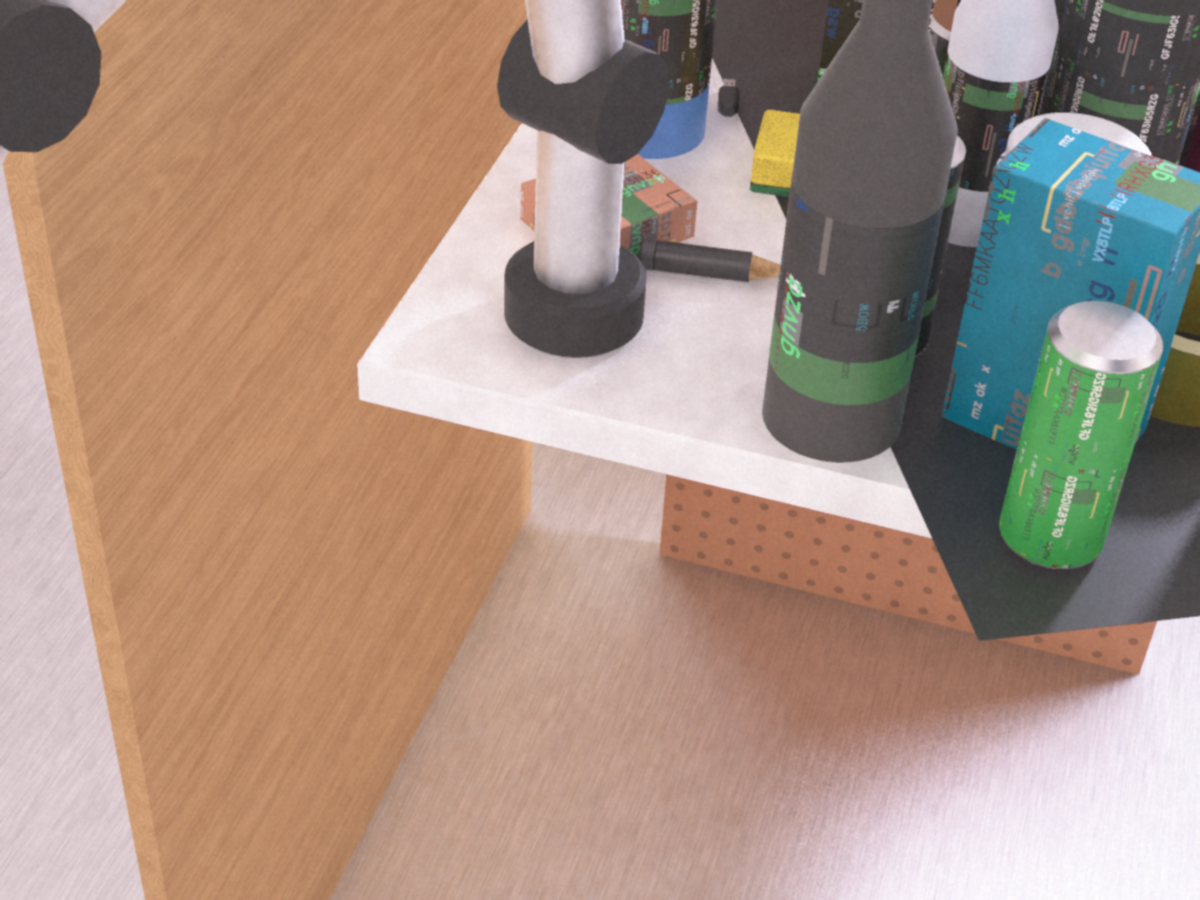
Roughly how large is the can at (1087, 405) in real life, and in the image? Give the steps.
Real size ≈ 13.8 cm
Endpoints: (1047, 567), (1113, 303)
Apparent size = √((1113 - 1047)² + (567 - 303)²) = 272 px
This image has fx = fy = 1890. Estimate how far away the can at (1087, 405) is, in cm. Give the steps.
Depth = focal length · real size / apparent size = 1890 · 13.8 / 272 = 95.9 cm
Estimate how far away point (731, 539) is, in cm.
221.6
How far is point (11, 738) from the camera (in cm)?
201.2
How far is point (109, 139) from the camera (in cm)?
109.4
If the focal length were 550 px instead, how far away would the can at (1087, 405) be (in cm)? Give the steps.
Depth = focal length · real size / apparent size = 550 · 13.8 / 272 = 27.9 cm
